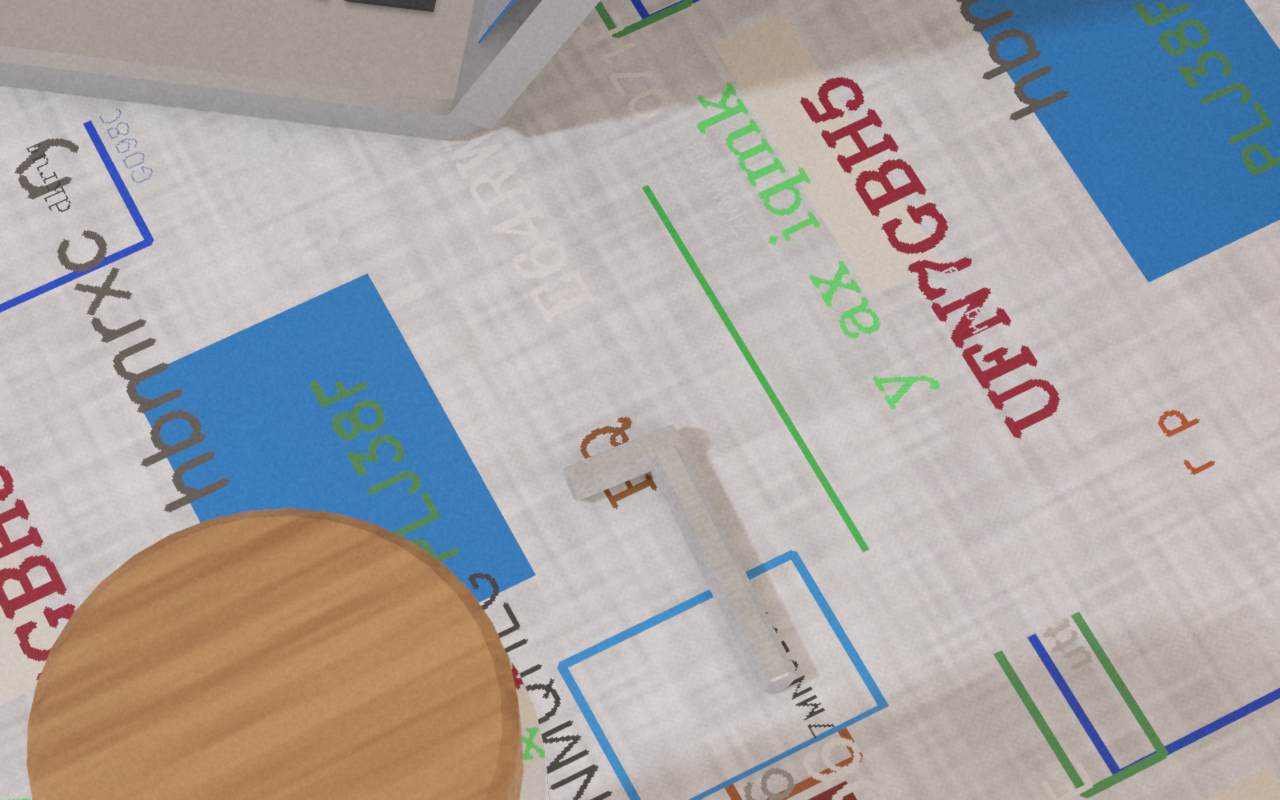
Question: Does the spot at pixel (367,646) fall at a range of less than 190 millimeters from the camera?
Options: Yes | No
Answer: No

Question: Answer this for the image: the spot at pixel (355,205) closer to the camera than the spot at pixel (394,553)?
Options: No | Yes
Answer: No

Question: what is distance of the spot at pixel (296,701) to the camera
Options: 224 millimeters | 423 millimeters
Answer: 423 millimeters

